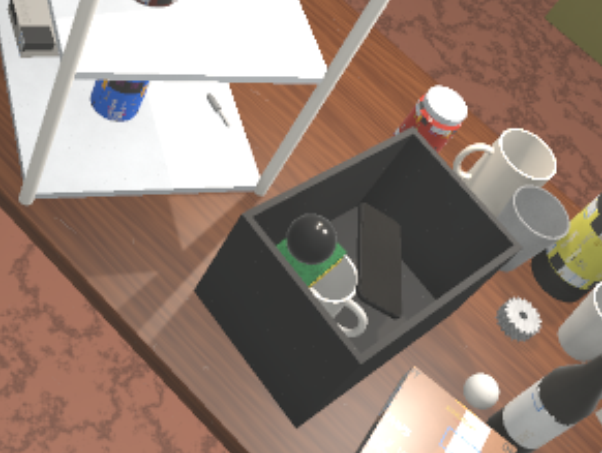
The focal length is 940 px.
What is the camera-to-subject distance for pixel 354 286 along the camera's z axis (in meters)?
1.13

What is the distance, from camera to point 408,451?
110.3cm

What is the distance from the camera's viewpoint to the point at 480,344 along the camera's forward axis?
127.6cm

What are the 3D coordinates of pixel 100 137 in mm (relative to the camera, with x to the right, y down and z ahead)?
(-258, -114, 1195)

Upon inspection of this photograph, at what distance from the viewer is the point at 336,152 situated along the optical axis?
1366mm

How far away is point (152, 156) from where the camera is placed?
1.21 meters

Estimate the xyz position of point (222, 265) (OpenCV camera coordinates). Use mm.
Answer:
(-89, 44, 1078)

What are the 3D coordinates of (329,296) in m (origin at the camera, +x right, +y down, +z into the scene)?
(0.035, 0.086, 1.189)

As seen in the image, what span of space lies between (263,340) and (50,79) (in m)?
0.45

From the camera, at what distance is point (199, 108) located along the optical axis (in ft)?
4.24

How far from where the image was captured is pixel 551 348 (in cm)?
132.1

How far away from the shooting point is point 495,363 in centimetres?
126.8

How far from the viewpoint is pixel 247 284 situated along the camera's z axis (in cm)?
105.7
